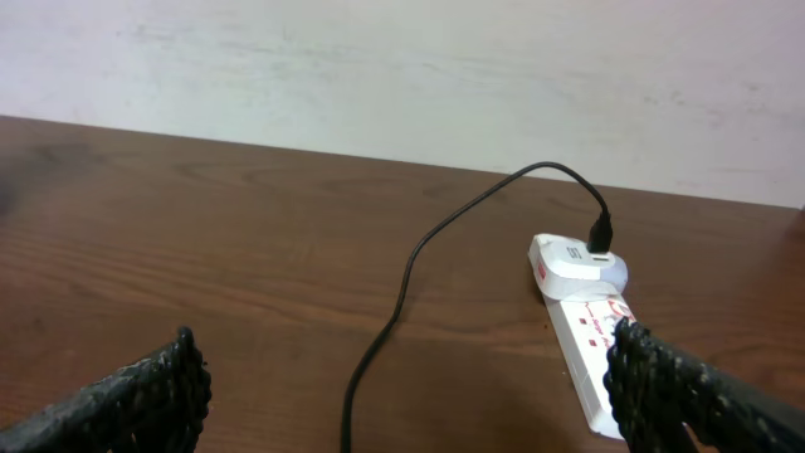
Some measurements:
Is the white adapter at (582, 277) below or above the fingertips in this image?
above
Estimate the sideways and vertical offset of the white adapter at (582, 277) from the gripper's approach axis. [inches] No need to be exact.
right: 6 in / down: 4 in
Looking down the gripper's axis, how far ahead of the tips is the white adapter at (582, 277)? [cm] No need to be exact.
21 cm
